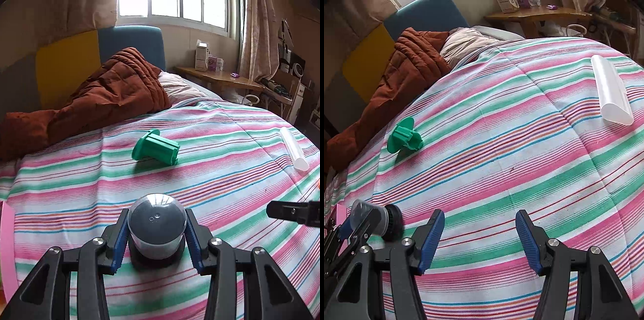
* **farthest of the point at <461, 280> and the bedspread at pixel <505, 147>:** The bedspread at pixel <505, 147>
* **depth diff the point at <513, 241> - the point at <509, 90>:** -9.8 cm
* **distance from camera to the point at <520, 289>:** 9.6 cm
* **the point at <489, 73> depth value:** 26.1 cm
